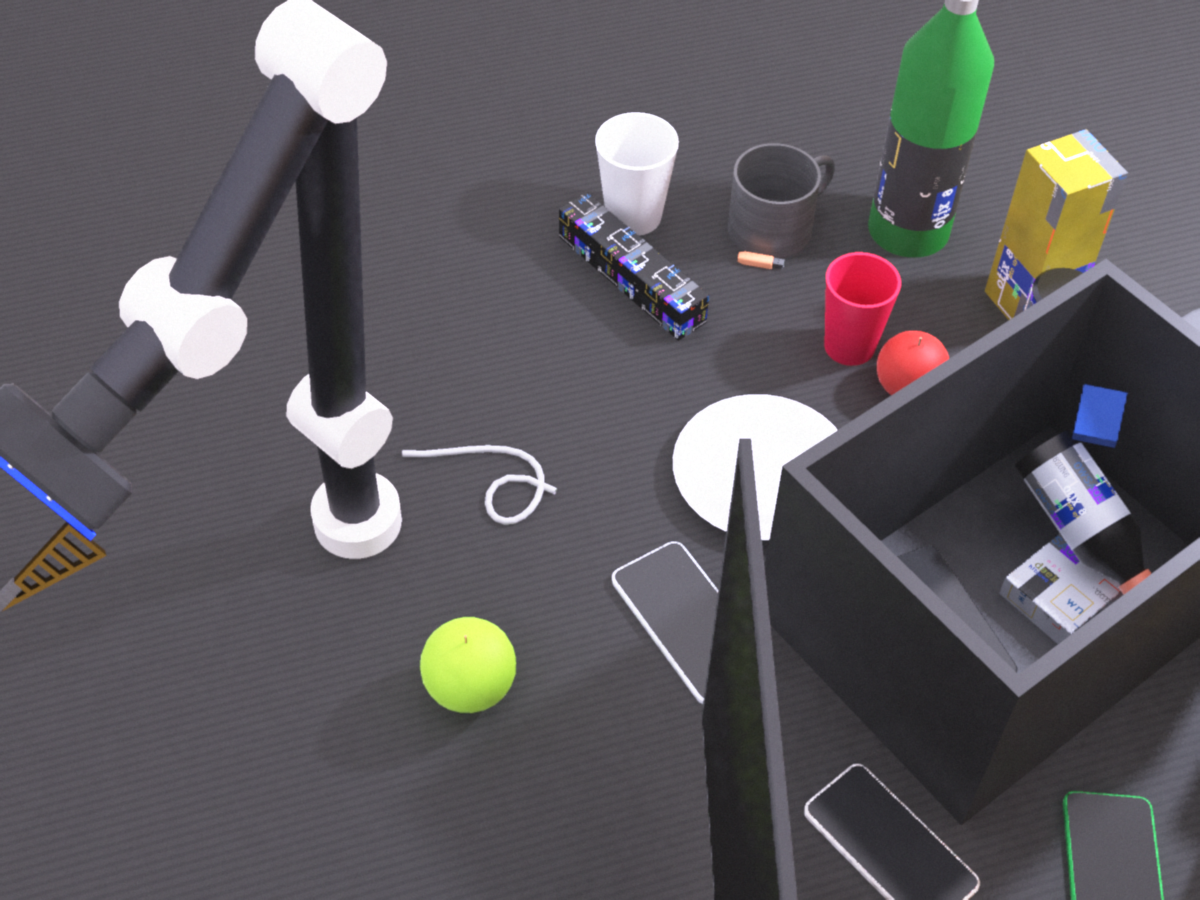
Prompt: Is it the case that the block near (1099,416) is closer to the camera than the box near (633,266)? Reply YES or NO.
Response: YES.

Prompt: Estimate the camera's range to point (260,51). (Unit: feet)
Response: Depth: 3.7 ft.

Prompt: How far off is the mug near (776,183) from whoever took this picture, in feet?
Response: Depth: 5.9 ft.

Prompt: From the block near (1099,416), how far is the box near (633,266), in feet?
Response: My estimate is 1.6 ft.

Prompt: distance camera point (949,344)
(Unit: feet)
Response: I'd estimate 5.6 ft.

